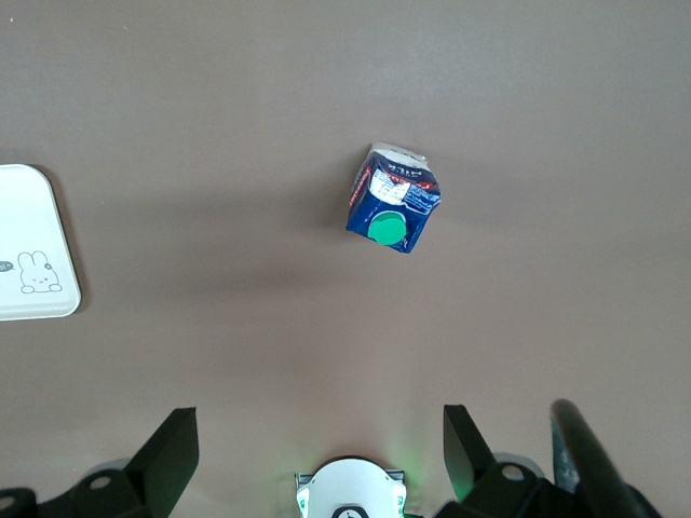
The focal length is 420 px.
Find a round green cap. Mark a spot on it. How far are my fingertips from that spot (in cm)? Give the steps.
Where the fingertips would meet: at (320, 412), depth ≈ 16.4 cm
Round green cap: at (387, 231), depth ≈ 37.7 cm
Ahead = object depth − fingertip depth = 37.7 − 16.4 = 21.3 cm
Right of the fingertips ≈ 4.6 cm
Down from the fingertips ≈ -8.6 cm
Distance = √(ahead² + right² + down²) = √(21.3² + 4.6² + (-8.6)²) = 23.4 cm
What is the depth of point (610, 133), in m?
0.55
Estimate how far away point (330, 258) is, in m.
0.60
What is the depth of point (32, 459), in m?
0.70
